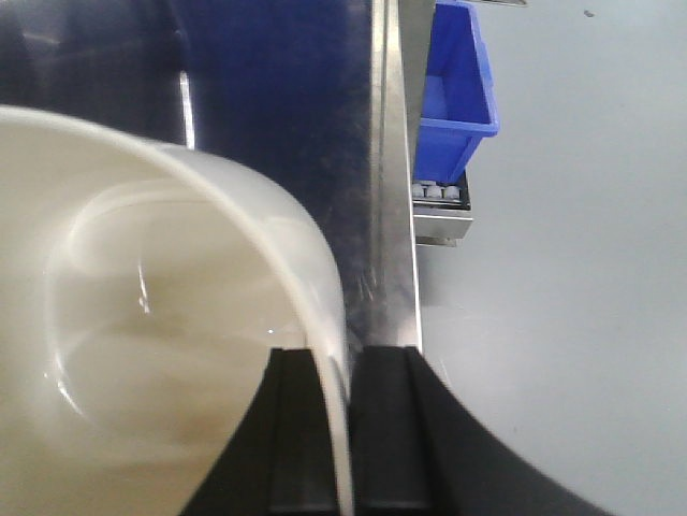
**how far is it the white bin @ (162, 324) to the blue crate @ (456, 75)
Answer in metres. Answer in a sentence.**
The distance separating the white bin @ (162, 324) and the blue crate @ (456, 75) is roughly 1.121 meters.

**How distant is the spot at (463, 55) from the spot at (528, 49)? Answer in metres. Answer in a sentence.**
As the crow flies, the spot at (528, 49) to the spot at (463, 55) is 0.585 meters.

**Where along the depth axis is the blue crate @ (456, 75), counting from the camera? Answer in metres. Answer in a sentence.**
The distance from the camera to the blue crate @ (456, 75) is 1.180 meters.

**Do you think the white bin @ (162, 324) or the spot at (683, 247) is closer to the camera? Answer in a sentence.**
Checking the white bin @ (162, 324) against the spot at (683, 247), the one with less depth is the white bin @ (162, 324).

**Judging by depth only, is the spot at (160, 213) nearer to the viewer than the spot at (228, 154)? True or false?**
true

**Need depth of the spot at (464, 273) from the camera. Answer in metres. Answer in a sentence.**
In this image, the depth of the spot at (464, 273) is roughly 1.197 meters.

